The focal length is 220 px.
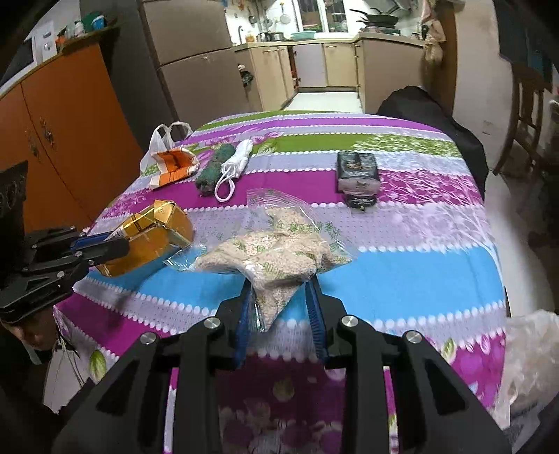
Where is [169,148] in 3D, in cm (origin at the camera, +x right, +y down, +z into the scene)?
(-40.1, -29.4, 65.4)

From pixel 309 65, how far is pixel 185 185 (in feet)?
9.843

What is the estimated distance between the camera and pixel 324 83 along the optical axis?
243.8 cm

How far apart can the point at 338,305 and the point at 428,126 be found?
43.4 cm

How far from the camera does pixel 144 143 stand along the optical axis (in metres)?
0.834

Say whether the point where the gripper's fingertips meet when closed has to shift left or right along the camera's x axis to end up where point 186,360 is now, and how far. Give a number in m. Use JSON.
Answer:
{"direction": "left", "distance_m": 0.032}

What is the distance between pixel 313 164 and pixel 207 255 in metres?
0.200

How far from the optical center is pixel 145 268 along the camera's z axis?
0.656ft

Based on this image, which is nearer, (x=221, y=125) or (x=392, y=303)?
(x=392, y=303)

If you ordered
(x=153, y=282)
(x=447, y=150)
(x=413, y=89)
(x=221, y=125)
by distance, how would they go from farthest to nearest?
(x=413, y=89) → (x=221, y=125) → (x=447, y=150) → (x=153, y=282)

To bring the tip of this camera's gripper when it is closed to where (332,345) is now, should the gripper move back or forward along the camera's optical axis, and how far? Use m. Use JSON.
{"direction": "back", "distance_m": 0.060}

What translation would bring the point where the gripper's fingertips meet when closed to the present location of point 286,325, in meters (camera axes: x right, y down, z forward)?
(0.002, 0.031, 0.013)

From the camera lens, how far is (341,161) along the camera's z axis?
23.2 centimetres

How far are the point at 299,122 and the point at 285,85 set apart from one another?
84.56 inches

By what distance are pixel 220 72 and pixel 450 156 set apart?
1.103 metres

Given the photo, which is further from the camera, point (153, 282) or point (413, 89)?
point (413, 89)

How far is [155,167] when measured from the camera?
1.221 feet

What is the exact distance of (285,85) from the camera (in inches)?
79.61

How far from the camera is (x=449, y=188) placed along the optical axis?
19.9 cm

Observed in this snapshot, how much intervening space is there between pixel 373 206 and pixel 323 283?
9.8 cm

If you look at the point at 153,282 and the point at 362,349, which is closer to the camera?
the point at 362,349

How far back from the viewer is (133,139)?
76.1cm

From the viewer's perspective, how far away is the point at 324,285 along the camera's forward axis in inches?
6.23

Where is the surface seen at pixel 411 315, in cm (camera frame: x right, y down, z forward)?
(9.5, 6.2, 12.6)

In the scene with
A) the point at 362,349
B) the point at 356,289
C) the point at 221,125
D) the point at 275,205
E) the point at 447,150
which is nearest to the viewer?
the point at 362,349

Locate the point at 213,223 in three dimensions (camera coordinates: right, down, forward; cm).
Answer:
(-7.4, -0.7, 22.5)

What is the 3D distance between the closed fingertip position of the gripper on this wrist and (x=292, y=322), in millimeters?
33
